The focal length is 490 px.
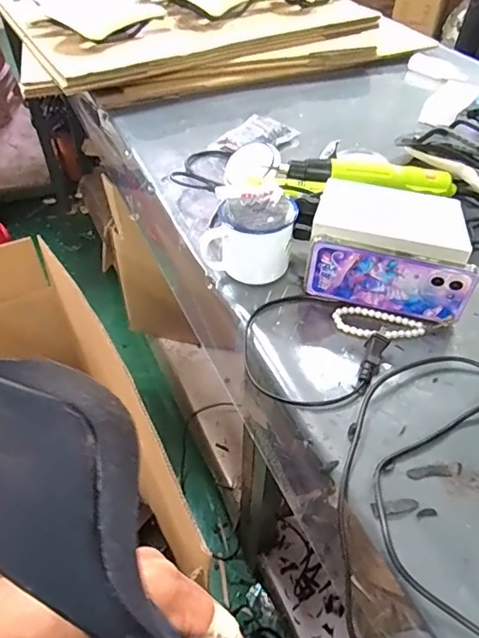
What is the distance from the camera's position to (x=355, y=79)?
1059 millimetres

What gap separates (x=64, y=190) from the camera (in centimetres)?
205.2

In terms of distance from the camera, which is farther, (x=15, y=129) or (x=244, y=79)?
(x=15, y=129)

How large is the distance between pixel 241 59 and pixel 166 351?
0.755 meters

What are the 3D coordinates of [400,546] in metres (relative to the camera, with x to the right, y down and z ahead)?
(0.125, 0.176, 0.382)

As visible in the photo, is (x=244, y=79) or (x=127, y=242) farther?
(x=127, y=242)

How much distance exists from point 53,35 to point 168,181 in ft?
1.649

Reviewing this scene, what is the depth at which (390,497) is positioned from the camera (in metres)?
0.400

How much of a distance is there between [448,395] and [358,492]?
14.0cm

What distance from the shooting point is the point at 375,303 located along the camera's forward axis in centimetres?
54.5

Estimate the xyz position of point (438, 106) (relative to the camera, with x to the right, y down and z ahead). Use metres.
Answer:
(0.344, -0.368, 0.859)

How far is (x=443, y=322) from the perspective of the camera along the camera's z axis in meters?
0.530

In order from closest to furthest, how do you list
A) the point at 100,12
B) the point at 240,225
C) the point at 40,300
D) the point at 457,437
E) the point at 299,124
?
the point at 457,437, the point at 240,225, the point at 299,124, the point at 100,12, the point at 40,300

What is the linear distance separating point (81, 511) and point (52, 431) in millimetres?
32

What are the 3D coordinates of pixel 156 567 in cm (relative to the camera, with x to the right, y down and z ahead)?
(-3.7, 11.2, 22.1)

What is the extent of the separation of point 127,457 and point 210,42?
3.437 ft

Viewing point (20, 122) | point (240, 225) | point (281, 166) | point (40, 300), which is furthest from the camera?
point (20, 122)

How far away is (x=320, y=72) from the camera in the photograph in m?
1.016

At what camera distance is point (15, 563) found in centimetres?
18.2

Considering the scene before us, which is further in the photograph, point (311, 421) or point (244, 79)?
point (244, 79)

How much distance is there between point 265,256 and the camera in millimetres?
569

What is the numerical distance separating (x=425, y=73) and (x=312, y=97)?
0.249 meters

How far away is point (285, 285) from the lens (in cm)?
60.4
